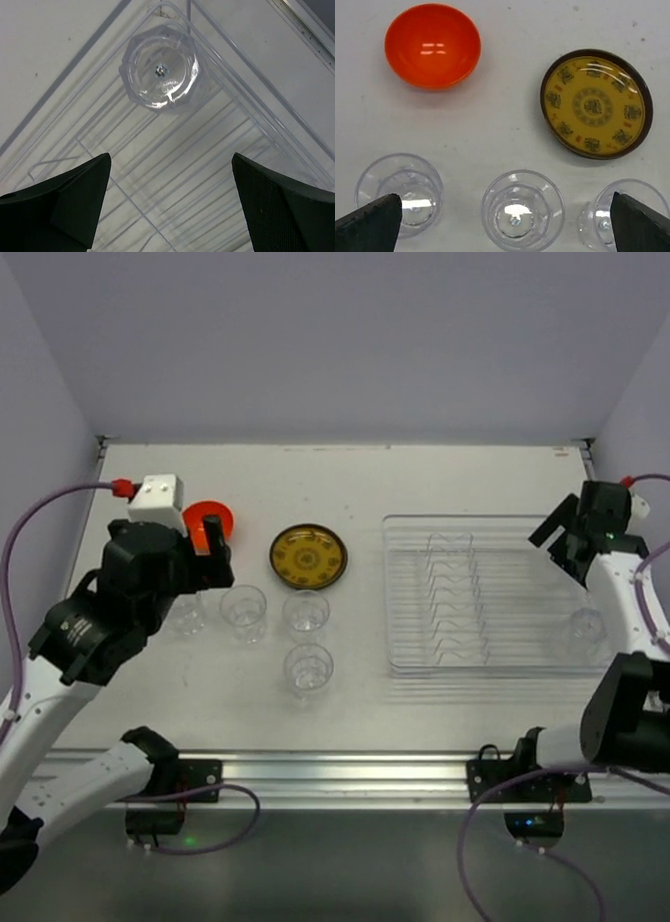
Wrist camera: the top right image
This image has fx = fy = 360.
The Euclidean distance from the gripper fingertips to the small orange-red bowl @ [432, 44] is 0.362 meters.
